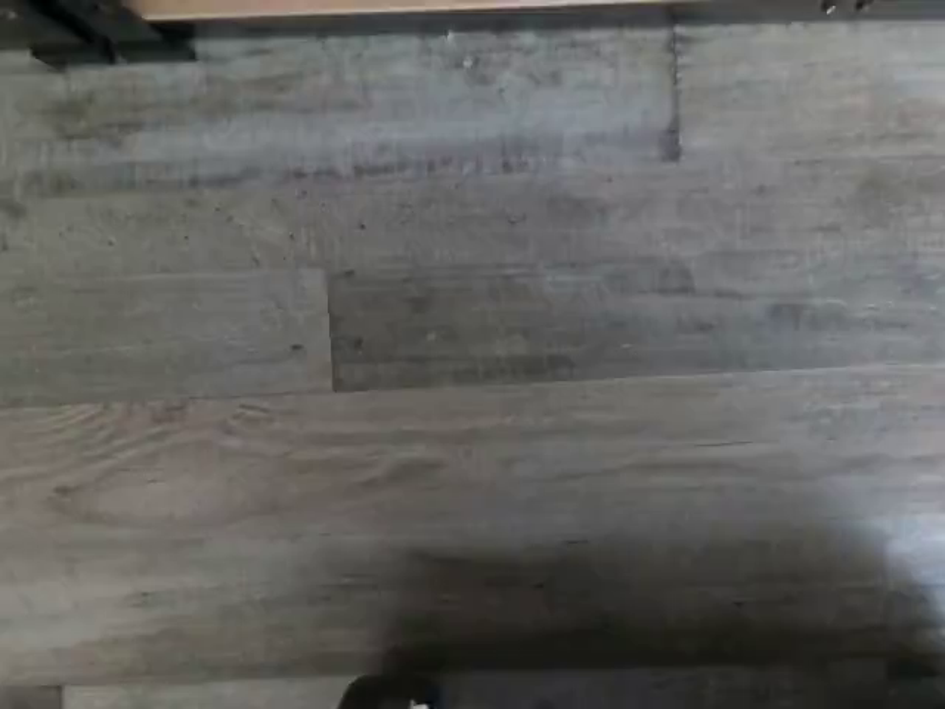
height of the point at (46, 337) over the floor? About 0.0 centimetres.
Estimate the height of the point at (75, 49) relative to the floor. About 2.2 centimetres.
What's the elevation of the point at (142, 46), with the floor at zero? About 2.0 centimetres.
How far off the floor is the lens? About 60.3 centimetres.
